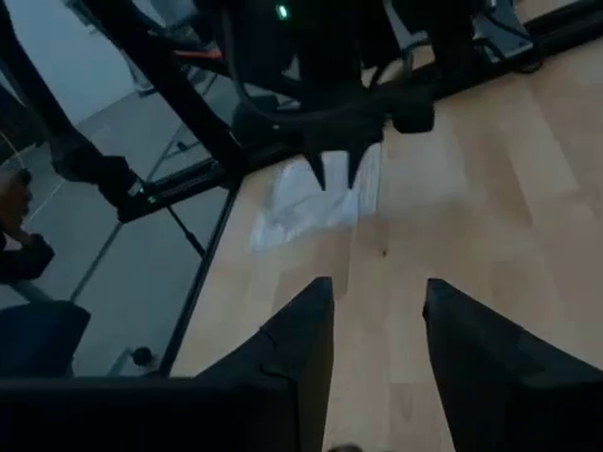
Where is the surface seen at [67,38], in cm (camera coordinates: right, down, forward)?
(-222.9, -179.6, 406.3)

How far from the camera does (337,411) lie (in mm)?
306

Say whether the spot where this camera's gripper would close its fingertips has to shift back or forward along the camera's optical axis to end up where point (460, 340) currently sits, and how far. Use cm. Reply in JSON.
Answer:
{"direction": "back", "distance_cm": 3.5}

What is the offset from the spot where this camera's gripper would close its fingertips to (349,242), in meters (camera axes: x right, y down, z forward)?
(0.032, -0.001, 0.318)

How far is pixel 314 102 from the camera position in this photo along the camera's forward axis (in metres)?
0.334

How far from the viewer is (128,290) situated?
206.3 cm

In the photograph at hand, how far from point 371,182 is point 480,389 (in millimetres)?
422

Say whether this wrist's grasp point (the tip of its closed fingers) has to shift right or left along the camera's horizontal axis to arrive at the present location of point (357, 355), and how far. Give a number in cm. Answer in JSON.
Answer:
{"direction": "right", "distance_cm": 2.6}

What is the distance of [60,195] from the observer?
3963 mm

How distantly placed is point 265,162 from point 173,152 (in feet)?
8.769

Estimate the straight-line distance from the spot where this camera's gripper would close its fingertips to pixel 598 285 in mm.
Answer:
242

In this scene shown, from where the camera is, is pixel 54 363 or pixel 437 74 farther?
pixel 54 363

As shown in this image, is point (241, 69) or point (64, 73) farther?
point (64, 73)

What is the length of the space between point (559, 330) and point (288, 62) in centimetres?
26.7

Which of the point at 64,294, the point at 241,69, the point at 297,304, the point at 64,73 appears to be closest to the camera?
the point at 297,304

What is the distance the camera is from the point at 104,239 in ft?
8.885

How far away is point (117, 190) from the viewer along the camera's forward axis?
74.1 centimetres

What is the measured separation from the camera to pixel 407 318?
0.327m

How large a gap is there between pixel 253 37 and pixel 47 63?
492.3 cm

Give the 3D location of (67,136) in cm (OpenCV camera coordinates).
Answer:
(-37.6, -14.5, 68.6)

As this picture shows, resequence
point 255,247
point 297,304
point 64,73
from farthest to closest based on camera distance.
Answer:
point 64,73
point 255,247
point 297,304

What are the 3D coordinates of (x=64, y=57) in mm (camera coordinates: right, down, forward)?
(-2323, -1665, 4191)

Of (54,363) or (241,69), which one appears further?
(54,363)

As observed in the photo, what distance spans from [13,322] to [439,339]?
1453mm

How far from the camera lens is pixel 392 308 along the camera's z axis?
13.47 inches

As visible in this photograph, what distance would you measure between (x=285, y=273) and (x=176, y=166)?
2.639 metres

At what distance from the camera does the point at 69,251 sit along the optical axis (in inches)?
112.94
